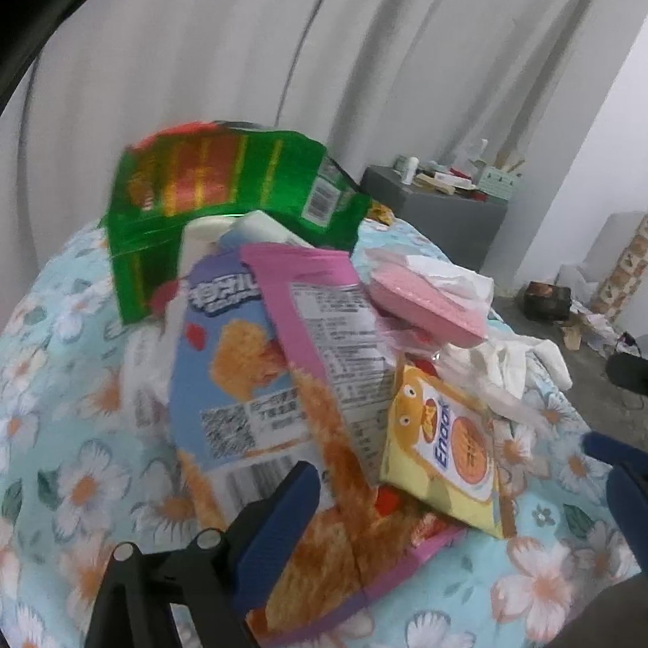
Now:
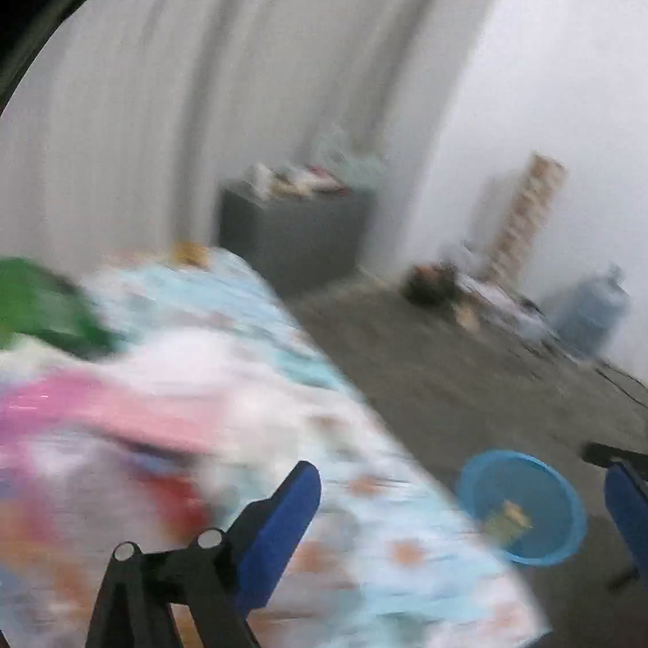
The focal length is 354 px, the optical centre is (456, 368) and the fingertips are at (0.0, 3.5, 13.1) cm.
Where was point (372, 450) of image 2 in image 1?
[554, 393]
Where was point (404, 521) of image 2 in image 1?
[576, 446]
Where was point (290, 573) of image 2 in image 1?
[501, 459]
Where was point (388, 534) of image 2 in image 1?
[567, 451]
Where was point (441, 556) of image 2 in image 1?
[600, 476]
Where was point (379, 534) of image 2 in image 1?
[562, 449]
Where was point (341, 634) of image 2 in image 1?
[537, 512]
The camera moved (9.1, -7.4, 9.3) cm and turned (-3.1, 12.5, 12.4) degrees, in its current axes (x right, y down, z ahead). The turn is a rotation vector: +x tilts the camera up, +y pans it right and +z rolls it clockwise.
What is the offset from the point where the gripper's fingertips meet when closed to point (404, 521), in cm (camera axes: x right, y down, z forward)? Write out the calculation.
Match in image 1: (576, 446)
Lens distortion: too large to triangulate
Depth ≈ 23.6 cm
Right of the camera ≈ -3.7 cm
Down from the camera ≈ 11.0 cm
From the fingertips = (right, down, depth) - fingertips = (-3.7, 11.0, 23.6) - (0.0, 3.5, 13.1) = (-3.7, 7.5, 10.5) cm
Would closing now pinch that exact spot? no
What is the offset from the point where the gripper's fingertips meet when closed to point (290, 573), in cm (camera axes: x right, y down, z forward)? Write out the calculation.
Match in image 1: (501, 459)
Lens distortion: too large to triangulate
Depth ≈ 17.3 cm
Right of the camera ≈ -10.2 cm
Down from the camera ≈ 12.6 cm
From the fingertips = (right, down, depth) - fingertips = (-10.2, 12.6, 17.3) - (0.0, 3.5, 13.1) = (-10.2, 9.1, 4.2) cm
Would closing now pinch that exact spot? no
